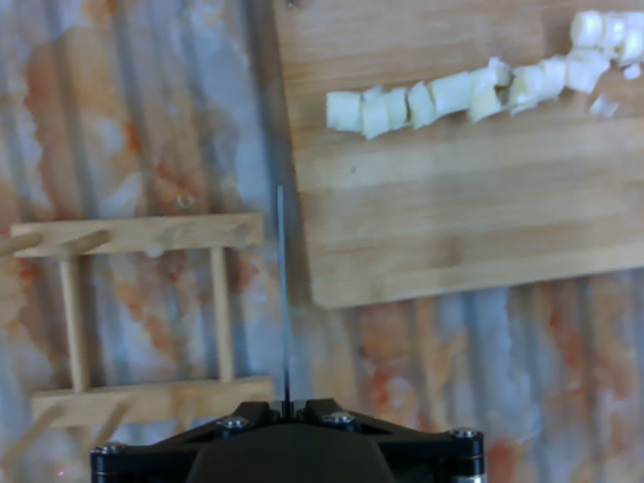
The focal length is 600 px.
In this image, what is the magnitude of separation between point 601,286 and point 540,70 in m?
0.159

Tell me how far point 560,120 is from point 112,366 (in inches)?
13.28

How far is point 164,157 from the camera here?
0.393 metres

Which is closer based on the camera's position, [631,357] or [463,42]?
[463,42]

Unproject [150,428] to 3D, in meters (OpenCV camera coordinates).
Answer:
(-0.118, 0.129, 0.411)

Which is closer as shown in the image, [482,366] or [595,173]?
[595,173]

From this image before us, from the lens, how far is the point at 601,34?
37.7 centimetres

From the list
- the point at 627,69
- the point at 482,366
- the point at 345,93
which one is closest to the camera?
the point at 345,93

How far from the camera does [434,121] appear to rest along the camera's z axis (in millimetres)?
390

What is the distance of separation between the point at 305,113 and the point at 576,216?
0.626 ft

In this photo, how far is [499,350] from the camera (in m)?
0.432

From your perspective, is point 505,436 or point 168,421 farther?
point 505,436

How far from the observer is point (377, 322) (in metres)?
0.421

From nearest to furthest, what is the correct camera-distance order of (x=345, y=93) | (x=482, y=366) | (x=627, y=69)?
(x=345, y=93) → (x=627, y=69) → (x=482, y=366)

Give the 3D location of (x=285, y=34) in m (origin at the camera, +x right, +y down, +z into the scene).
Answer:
(-0.023, -0.127, 0.374)

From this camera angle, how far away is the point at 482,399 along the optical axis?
43.6cm

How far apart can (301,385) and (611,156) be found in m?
0.256

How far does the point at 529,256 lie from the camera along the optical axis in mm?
409

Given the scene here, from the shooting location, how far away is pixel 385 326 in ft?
1.385

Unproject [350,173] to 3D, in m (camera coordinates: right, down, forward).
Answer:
(0.018, -0.043, 0.389)

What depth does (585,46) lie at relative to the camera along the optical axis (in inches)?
15.01

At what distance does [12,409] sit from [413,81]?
13.54 inches

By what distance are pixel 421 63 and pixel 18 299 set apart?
0.997ft
